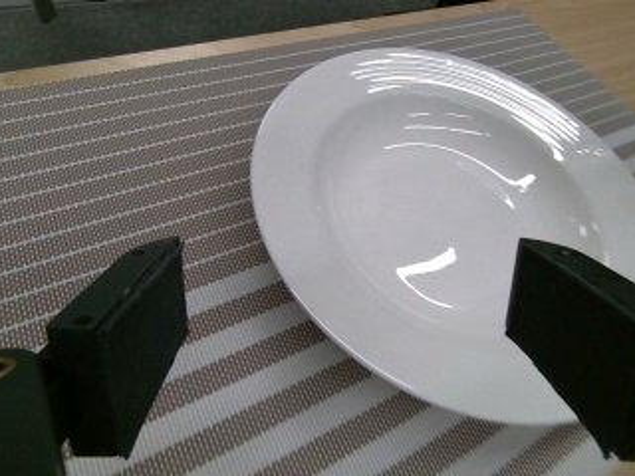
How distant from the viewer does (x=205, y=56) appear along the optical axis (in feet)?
0.900

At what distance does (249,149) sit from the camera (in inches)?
9.47

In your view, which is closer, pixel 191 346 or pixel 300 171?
pixel 191 346

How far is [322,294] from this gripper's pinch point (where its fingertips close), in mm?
55

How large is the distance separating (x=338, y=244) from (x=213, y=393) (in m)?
0.084

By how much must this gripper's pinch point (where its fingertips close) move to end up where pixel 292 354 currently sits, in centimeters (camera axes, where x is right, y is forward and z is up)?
(-1.8, 7.3, -4.3)

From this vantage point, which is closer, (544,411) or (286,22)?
(544,411)

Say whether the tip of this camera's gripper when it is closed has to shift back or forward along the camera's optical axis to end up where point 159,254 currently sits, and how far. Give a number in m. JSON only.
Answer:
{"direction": "back", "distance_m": 0.028}

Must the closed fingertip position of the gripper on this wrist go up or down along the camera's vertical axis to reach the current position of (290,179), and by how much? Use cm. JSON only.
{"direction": "up", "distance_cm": 3.4}

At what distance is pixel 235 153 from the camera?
237 millimetres

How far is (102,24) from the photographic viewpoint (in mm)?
1219

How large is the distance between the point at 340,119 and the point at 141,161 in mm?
106

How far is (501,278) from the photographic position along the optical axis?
22.2cm

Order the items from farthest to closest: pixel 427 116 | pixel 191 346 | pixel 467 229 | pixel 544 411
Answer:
1. pixel 427 116
2. pixel 467 229
3. pixel 191 346
4. pixel 544 411

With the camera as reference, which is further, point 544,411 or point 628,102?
point 628,102

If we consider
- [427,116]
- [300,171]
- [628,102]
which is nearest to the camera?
[300,171]

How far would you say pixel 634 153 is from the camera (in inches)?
12.25

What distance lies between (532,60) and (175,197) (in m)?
0.305

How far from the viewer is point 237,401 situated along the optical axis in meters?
0.172

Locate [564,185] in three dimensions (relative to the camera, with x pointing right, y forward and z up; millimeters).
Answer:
(139, 244, 30)

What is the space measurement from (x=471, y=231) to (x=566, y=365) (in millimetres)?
159

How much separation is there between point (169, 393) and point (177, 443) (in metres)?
0.019

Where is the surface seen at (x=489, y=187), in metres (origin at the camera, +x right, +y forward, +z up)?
(0.100, 0.252, 0.029)

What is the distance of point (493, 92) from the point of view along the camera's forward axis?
0.260 metres

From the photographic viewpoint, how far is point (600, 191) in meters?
0.236

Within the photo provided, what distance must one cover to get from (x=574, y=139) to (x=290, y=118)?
16.7 centimetres

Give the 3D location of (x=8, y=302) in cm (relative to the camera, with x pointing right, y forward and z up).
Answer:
(-12.7, 17.3, -2.6)
